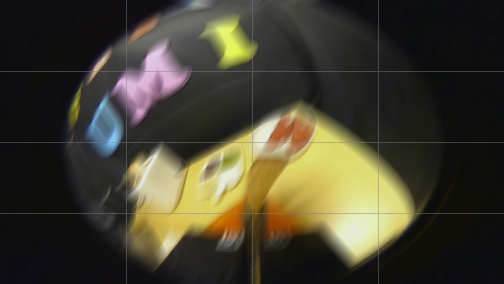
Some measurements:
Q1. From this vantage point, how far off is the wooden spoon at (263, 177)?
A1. Its depth is about 104 mm.

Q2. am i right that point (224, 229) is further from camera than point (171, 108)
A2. no

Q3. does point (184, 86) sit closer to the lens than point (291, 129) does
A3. no

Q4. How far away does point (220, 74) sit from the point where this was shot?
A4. It's roughly 468 mm from the lens.

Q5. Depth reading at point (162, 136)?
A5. 517 mm from the camera.

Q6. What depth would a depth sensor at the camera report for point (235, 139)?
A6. 507 mm.

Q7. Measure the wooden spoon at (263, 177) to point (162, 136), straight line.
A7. The distance is about 633 mm.

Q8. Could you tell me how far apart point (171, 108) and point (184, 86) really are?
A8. It's about 133 mm.

